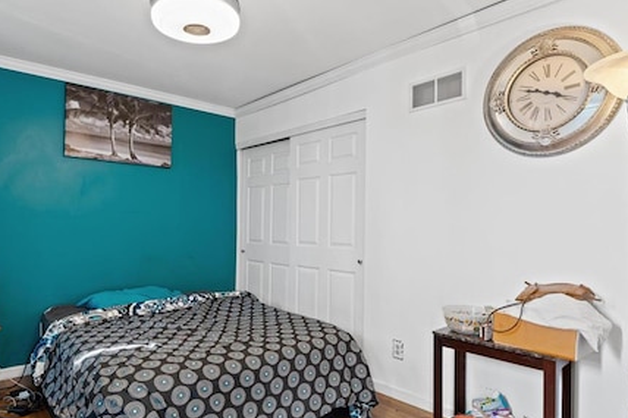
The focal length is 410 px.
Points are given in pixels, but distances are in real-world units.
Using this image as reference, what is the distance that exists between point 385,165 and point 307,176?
0.87 metres

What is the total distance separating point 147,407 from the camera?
1666mm

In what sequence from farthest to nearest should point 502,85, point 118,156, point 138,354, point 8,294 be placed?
point 118,156 > point 8,294 > point 502,85 > point 138,354

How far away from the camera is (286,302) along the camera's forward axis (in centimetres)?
389

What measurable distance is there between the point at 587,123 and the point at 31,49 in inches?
140

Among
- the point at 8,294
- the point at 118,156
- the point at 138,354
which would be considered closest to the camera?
the point at 138,354

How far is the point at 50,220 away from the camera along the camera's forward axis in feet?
10.6

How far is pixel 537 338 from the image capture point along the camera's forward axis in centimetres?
202

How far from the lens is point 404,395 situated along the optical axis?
284 cm

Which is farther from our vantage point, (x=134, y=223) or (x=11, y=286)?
(x=134, y=223)

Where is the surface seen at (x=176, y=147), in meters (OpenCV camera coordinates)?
(-1.35, -0.59, 3.99)

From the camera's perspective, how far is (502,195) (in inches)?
97.4

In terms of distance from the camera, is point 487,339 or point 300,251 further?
point 300,251

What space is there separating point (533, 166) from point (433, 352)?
47.8 inches

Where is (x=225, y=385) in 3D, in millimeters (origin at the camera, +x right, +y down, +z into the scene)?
(-440, 867, 1952)

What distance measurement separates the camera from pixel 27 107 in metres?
3.16

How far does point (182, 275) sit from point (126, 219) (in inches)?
30.3

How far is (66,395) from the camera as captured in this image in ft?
6.54

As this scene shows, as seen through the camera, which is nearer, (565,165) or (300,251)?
(565,165)

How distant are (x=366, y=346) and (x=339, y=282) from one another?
567 mm

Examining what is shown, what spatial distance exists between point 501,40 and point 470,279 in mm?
1417

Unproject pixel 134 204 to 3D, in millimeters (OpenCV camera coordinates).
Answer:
(-1659, -33, 3697)

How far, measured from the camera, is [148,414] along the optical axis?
165cm
